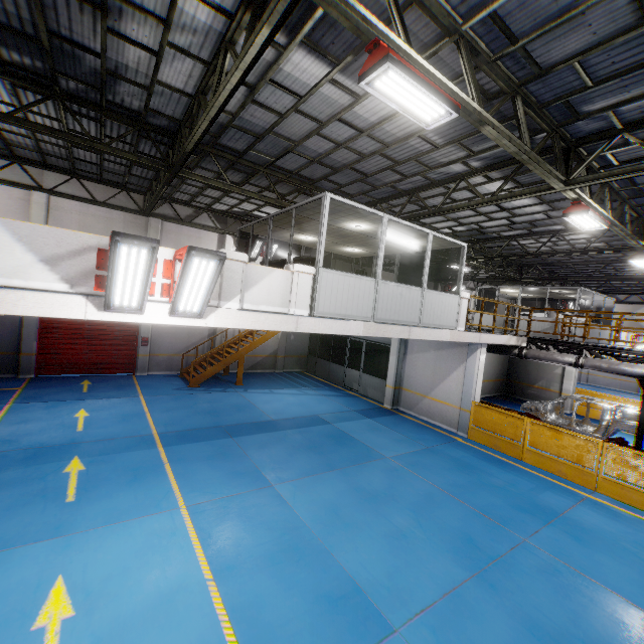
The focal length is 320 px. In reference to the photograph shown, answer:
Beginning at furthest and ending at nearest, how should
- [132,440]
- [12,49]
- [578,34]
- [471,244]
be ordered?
[471,244] > [132,440] > [12,49] > [578,34]

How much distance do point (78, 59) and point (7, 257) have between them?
17.3 feet

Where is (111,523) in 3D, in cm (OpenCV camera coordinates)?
(-392, 375, 599)

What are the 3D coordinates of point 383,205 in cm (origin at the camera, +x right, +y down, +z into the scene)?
(270, -507, 1405)

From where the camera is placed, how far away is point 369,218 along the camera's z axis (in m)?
9.21

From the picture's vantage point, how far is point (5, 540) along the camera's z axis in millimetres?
5336

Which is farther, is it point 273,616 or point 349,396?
point 349,396

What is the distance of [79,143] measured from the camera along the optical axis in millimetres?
8469

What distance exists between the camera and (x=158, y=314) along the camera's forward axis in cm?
589

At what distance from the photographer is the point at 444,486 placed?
8727 millimetres

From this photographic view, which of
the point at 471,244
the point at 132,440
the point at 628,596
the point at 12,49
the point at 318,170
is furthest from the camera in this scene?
the point at 471,244

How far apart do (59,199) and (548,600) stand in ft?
66.8

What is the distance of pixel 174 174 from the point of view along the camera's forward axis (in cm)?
991

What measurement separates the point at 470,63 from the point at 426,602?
877cm

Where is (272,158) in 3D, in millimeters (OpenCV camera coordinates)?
(-1634, -5364, 10562)

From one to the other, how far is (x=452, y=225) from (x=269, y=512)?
576 inches

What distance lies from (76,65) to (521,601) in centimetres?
1366

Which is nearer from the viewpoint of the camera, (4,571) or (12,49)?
(4,571)

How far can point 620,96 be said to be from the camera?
629cm

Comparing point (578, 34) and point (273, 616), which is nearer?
point (273, 616)

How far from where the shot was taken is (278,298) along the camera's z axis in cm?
736

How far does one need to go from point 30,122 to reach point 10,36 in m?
1.85

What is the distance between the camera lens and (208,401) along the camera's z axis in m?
13.5
